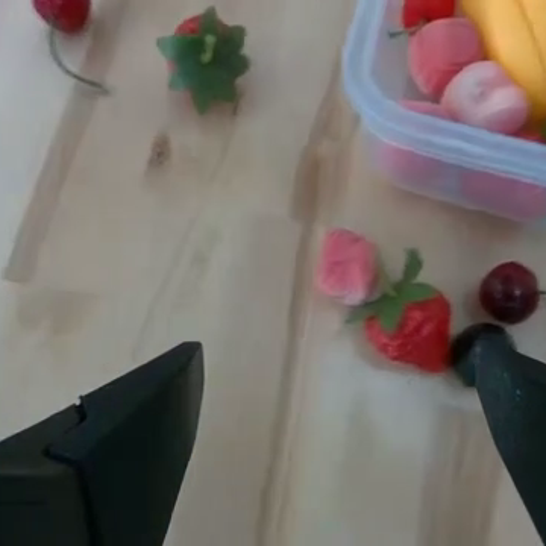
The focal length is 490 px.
Operator: To slide the cherry at [508, 291] until it touches the pink berry at [345, 264], which way, left or right, must the cherry at [508, 291] be pushed as seen in the image?
Robot: Left
Operator: If I poke the left side of the strawberry at [410, 328], as seen in the image, does it move closer to the cherry at [508, 291]?
Robot: Yes
